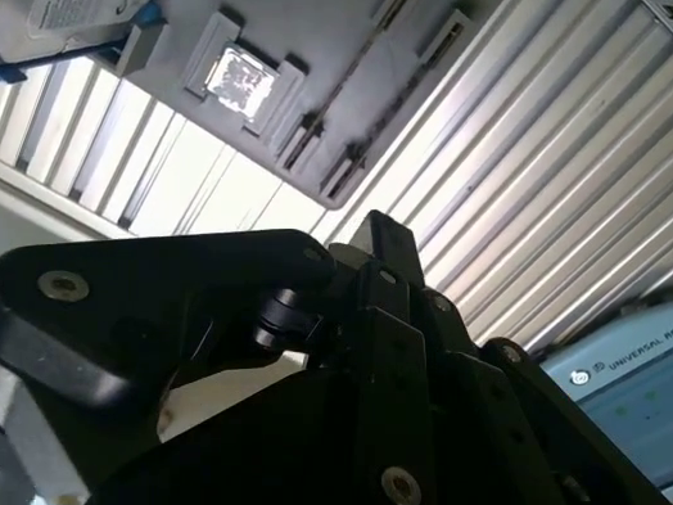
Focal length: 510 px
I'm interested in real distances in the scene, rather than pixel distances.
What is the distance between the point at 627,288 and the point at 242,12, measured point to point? 35.6cm
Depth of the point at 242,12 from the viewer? 31.4cm
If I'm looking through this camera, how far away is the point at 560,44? 31.6cm
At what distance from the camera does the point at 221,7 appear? 31.3cm
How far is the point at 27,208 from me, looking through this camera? 39.9cm
